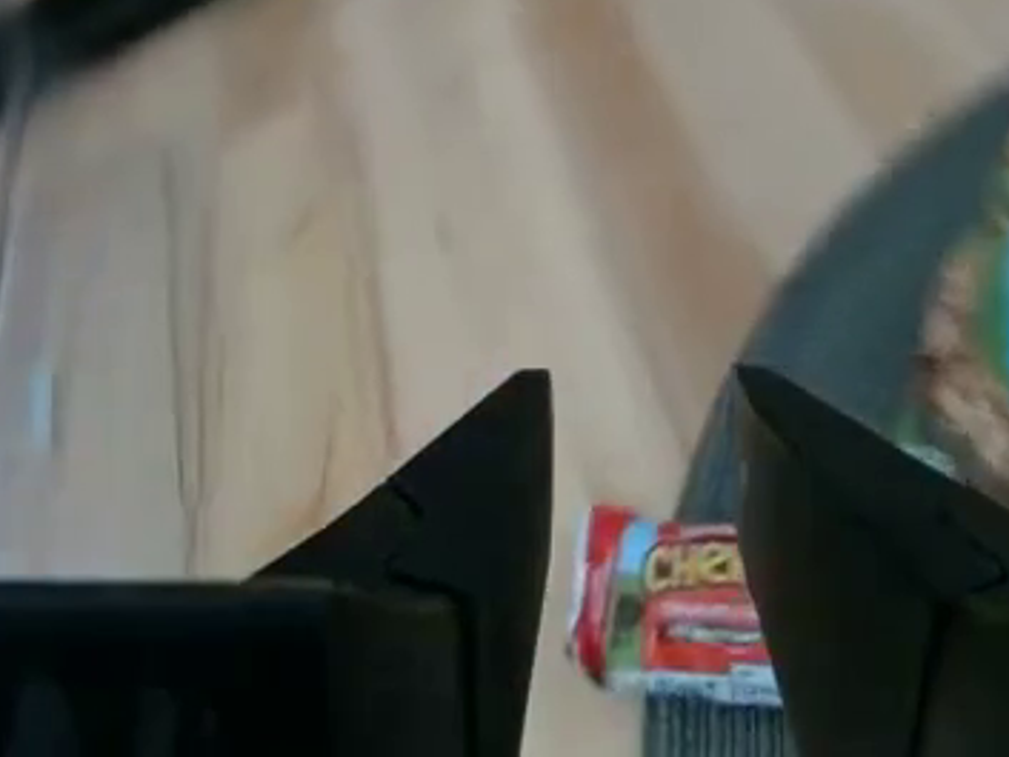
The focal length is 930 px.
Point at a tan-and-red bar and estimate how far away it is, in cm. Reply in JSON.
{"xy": [676, 621], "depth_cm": 19.7}
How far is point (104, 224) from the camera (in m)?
0.384
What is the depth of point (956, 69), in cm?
25.5
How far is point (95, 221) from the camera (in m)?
0.386
